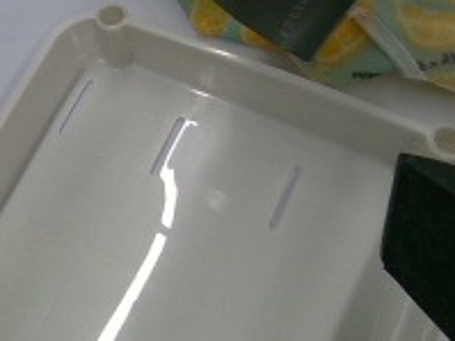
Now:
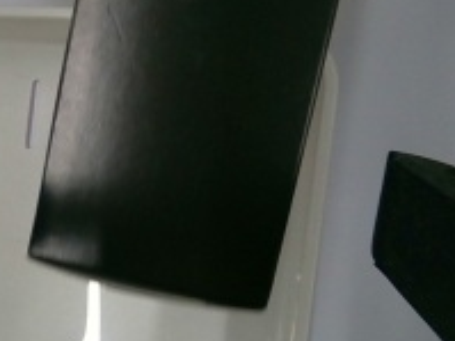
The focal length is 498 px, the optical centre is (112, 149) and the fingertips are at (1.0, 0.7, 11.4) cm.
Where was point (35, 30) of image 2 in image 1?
[201, 72]
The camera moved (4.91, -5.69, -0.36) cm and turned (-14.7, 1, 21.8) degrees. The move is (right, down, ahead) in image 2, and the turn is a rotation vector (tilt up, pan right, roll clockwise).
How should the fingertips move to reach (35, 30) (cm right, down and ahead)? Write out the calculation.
Match in image 1: (201, 72)
Lens distortion: small
Without the rotation = (201, 72) rotated by (14.7, -1, -21.8) degrees = (136, -93)
Disparity in y = -93 - 30 = -123 px
Pixels from centre = -93 - 149 = -242 px
Depth = (focal length · move down - pixels from centre · move ahead) / disparity = (498 · (-5.69) - (-242) · (-0.36)) / (-123) = (-2833.62 - 87.12) / (-123) = -2920.74 / (-123) = 23.7 cm
Right of the camera = (x - centre x) · depth / focal length = (35 - 112) · 23.7 / 498 = -3.7 cm
Down from the camera = (y - centre y) · depth / focal length = (30 - 149) · 23.7 / 498 = -5.7 cm
From the fingertips = (right, down, depth) - fingertips = (-3.7, -5.7, 23.7) - (1.0, 0.7, 11.4) = (-4.7, -6.4, 12.3) cm
Between the fingers? no
